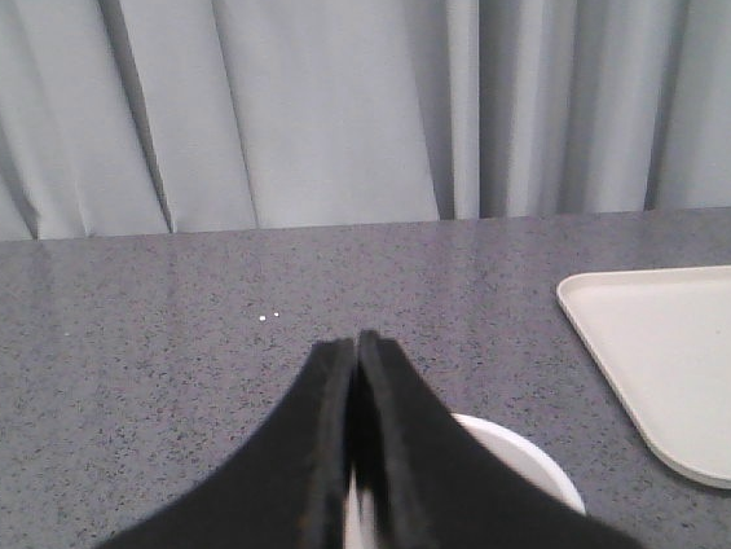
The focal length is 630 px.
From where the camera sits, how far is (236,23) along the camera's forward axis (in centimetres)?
57.2

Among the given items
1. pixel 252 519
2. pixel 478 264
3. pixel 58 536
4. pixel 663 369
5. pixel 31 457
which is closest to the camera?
pixel 252 519

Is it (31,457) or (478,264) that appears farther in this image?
(478,264)

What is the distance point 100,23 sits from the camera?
0.559 metres

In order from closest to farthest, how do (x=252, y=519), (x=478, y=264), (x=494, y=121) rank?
(x=252, y=519) < (x=478, y=264) < (x=494, y=121)

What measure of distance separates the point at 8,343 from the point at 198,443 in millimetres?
207

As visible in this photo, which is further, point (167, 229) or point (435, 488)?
point (167, 229)

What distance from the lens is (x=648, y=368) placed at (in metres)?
0.422

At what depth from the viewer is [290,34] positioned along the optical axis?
0.575m

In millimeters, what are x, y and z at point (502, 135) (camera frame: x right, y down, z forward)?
(141, -143, 647)

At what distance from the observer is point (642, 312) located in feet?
1.578

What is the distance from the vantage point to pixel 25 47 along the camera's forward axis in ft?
1.855

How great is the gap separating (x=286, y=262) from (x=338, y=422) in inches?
19.89

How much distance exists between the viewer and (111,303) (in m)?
0.533

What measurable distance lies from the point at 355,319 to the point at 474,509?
429mm

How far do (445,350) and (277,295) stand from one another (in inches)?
6.20

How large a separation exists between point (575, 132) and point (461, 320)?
29.0 cm

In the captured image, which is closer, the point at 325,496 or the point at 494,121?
the point at 325,496

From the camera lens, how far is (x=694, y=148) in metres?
0.664

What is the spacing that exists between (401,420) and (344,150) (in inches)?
22.05

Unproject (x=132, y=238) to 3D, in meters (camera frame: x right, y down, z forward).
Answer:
(-0.240, -0.037, 0.650)

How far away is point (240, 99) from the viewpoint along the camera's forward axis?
0.605 metres

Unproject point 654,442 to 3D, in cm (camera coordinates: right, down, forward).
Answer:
(15.2, 8.8, 34.6)
